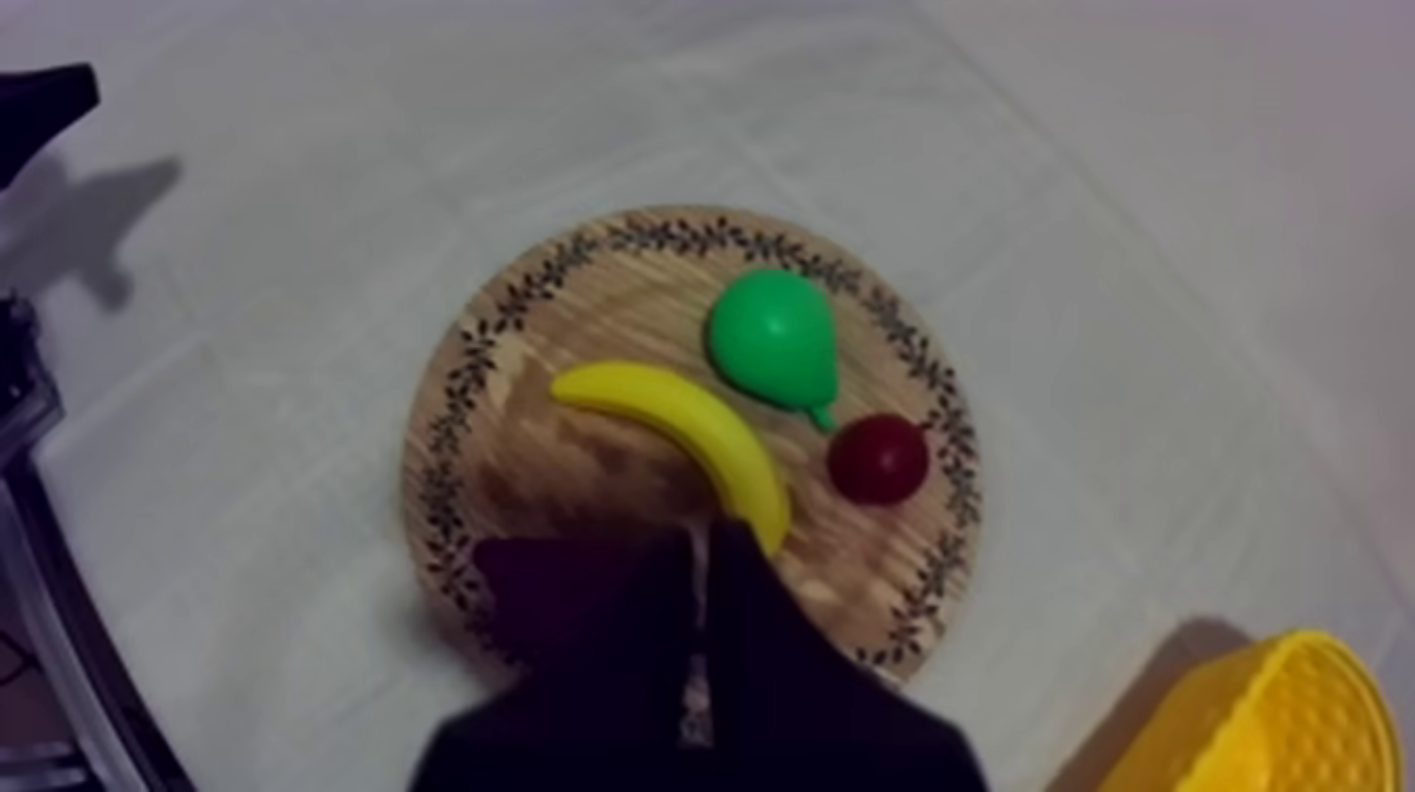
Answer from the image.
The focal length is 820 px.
Q1. If the small round red fruit at x=877, y=460 were knocked directly away from the banana, would it slide toward the left or right edge of the picture?
A1. Right

Q2. If the aim is to nudge the banana so it ends up further from the small round red fruit at x=877, y=460, should the gripper contact the banana on its left or right side from the camera's perspective?
A2. Right

